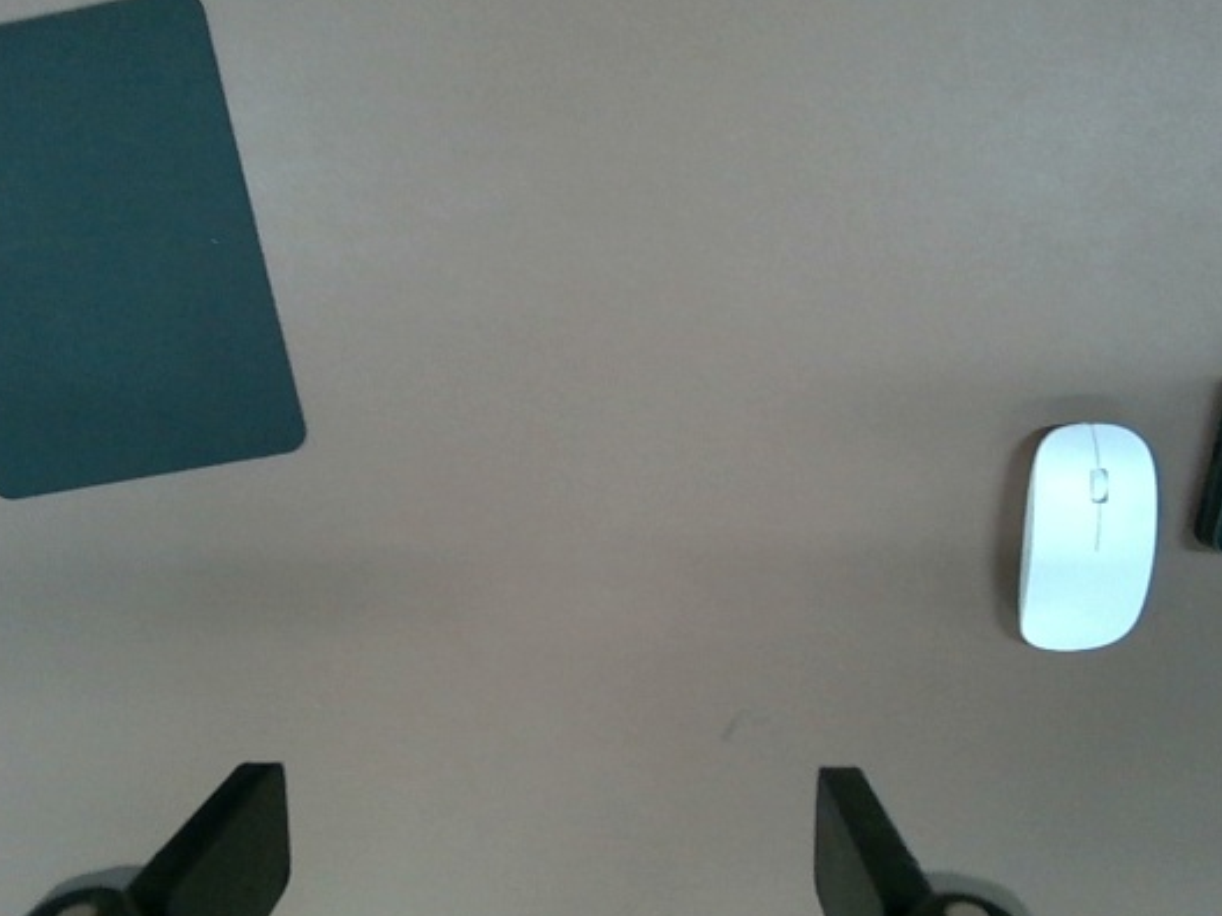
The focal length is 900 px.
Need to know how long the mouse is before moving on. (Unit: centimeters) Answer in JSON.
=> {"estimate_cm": 11.2}
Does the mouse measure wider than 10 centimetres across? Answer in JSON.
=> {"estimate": false}
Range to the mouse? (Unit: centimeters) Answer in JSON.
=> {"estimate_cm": 40.9}
